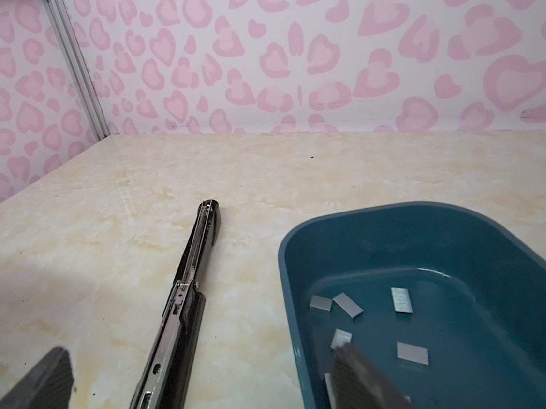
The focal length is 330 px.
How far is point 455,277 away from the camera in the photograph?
0.324 m

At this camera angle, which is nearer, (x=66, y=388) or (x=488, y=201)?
(x=66, y=388)

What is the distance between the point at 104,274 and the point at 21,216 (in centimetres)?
29.8

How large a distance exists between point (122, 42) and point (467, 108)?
708 millimetres

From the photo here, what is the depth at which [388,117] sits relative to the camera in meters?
0.618

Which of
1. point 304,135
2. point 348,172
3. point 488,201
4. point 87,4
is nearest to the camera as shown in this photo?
point 488,201

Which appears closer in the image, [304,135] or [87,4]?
[304,135]

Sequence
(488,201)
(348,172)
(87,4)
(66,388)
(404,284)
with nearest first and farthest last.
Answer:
(66,388), (404,284), (488,201), (348,172), (87,4)

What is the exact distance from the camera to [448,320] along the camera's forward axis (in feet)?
0.982

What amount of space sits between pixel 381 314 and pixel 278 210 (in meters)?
0.181

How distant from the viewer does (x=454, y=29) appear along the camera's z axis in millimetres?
525

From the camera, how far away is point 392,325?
297 mm

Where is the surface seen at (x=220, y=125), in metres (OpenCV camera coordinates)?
(-0.124, -0.173, 0.738)

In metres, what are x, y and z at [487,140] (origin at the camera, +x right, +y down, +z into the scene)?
(0.288, -0.088, 0.528)

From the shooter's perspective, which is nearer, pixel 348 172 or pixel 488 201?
pixel 488 201

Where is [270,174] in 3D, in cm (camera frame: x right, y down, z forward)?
(-0.9, -4.6, 52.7)

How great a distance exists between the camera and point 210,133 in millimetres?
758

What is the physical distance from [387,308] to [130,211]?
0.374 meters

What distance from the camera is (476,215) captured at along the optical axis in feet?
0.975

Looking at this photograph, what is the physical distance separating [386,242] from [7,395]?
307mm

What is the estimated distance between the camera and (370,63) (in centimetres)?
58.1

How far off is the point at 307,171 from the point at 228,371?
313mm

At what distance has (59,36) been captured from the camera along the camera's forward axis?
72.4 cm
